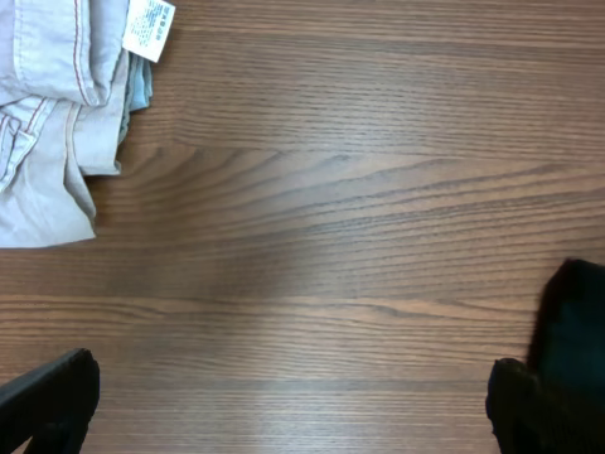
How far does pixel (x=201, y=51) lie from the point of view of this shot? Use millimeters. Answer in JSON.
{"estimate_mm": 317}

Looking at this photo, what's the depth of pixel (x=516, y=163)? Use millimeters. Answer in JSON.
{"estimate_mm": 347}

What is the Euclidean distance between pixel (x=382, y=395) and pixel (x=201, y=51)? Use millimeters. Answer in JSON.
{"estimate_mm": 324}

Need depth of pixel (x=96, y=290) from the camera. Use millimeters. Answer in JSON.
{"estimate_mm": 330}

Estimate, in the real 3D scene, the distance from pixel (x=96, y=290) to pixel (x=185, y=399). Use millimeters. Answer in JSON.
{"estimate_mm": 118}

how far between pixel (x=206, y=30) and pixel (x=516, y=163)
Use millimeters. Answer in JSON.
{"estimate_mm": 275}

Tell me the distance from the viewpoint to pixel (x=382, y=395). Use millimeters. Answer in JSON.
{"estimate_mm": 359}

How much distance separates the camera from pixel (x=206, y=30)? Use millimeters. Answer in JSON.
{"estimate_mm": 315}

